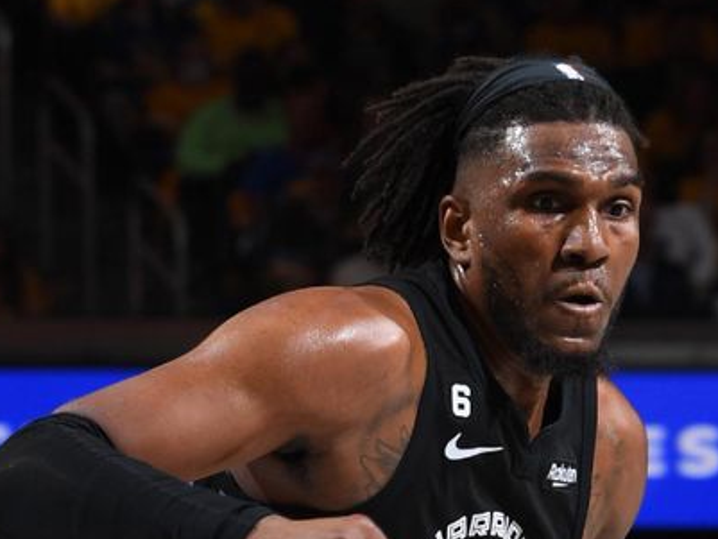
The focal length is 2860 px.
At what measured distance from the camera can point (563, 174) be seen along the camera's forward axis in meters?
3.75

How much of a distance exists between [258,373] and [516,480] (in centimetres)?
52

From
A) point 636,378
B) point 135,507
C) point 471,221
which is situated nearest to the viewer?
point 135,507

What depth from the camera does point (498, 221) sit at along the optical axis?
3.81m

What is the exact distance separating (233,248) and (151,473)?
9797 mm

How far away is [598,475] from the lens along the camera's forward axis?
13.4 feet

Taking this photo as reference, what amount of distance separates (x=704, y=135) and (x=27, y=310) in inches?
135

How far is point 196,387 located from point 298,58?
1039 cm

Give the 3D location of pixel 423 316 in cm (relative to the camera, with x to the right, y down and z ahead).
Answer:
(9, 6, 384)

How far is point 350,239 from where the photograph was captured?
1239 cm

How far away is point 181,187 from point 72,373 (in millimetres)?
1897

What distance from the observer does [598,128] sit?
3.82 m

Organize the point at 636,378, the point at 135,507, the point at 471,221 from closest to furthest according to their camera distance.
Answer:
the point at 135,507 < the point at 471,221 < the point at 636,378

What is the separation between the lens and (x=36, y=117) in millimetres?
13914

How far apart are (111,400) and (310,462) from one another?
1.17 ft

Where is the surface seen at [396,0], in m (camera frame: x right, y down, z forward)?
(0.19, -1.36, 14.58)

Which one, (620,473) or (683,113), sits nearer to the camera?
(620,473)

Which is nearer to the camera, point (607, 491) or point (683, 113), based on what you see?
point (607, 491)

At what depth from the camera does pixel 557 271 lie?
149 inches

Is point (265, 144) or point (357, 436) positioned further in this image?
point (265, 144)

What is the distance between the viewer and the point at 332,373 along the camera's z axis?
361 cm

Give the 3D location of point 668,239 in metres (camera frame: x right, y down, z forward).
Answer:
(1.42, -0.14, 13.14)

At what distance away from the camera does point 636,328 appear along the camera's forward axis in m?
12.5
